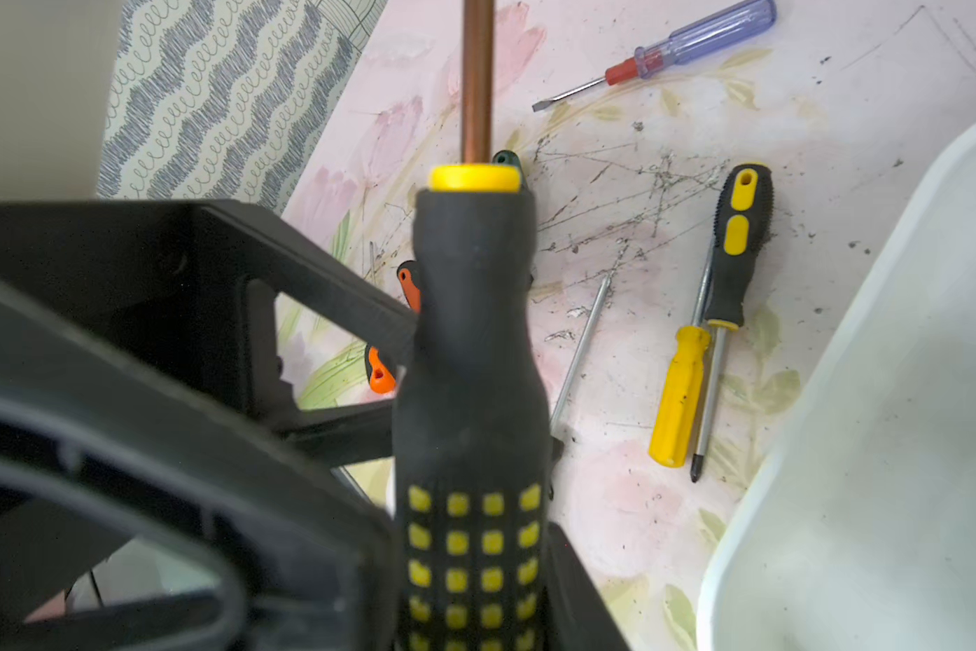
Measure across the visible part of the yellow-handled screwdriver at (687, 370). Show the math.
Real span: about 9.8 cm
Opposite edges: (664, 464), (710, 278)
Span in the image = sqrt((710 - 664)^2 + (464 - 278)^2) = 192 px
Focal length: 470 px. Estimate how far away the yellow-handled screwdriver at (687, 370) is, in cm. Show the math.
Distance = focal length * real span / span in the image = 470 * 9.8 / 192 = 24.0 cm
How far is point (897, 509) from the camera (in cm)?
19.1
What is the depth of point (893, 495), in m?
0.193
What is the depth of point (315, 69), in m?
0.643
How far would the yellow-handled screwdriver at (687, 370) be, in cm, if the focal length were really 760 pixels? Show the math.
Distance = focal length * real span / span in the image = 760 * 9.8 / 192 = 38.8 cm
